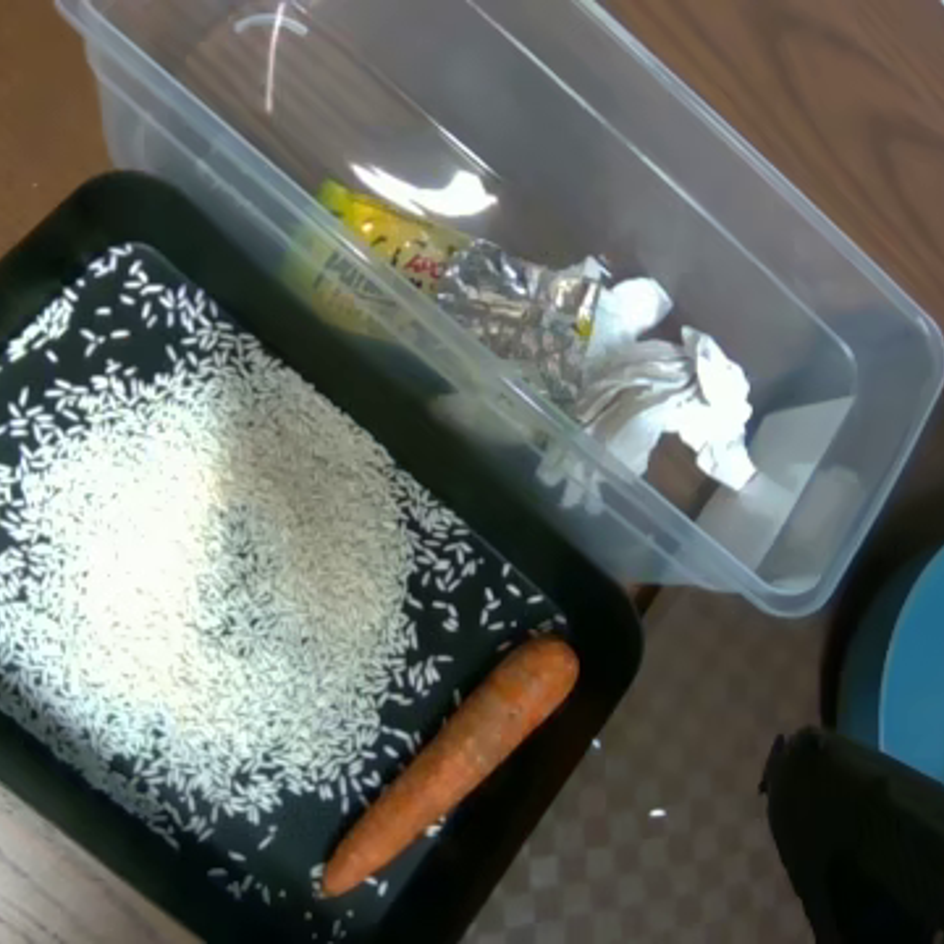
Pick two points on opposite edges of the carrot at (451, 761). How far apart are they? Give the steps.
Physical size ≈ 12.8 cm
Endpoints: (322, 891), (567, 646)
Apparent size = √((567 - 322)² + (891 - 646)²) = 346 px
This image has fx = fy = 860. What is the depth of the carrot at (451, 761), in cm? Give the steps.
Distance from the camera = focal length × physical size / apparent size = 860 × 12.8 / 346 = 31.8 cm
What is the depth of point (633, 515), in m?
0.293
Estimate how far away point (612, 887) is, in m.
0.344
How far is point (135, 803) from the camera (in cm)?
30.6
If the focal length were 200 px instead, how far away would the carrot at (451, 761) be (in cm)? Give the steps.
Distance from the camera = focal length × physical size / apparent size = 200 × 12.8 / 346 = 7.4 cm
